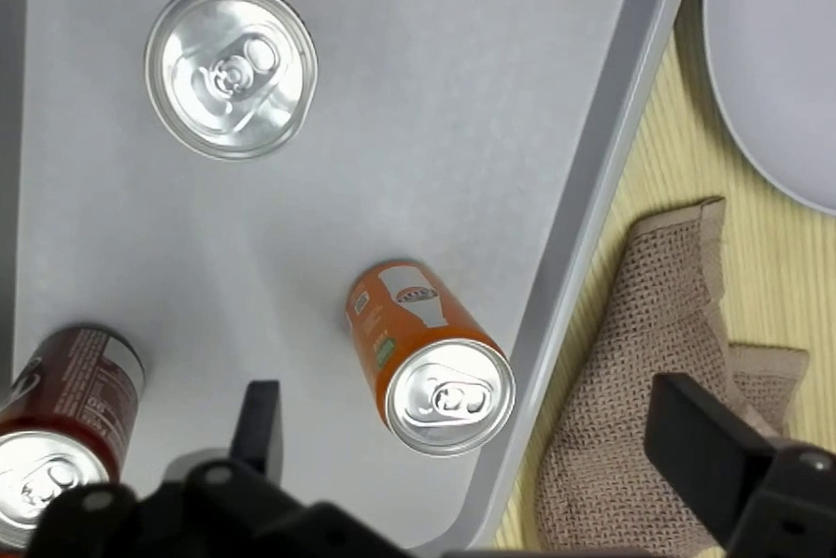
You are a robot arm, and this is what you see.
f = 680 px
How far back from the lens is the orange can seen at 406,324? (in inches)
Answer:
11.2 in
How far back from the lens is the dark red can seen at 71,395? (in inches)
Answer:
10.9 in
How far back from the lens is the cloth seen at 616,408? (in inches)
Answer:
14.6 in
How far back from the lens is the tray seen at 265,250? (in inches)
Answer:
13.7 in
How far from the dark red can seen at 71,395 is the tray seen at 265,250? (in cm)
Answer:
12.0 cm
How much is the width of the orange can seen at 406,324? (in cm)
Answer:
5.4 cm
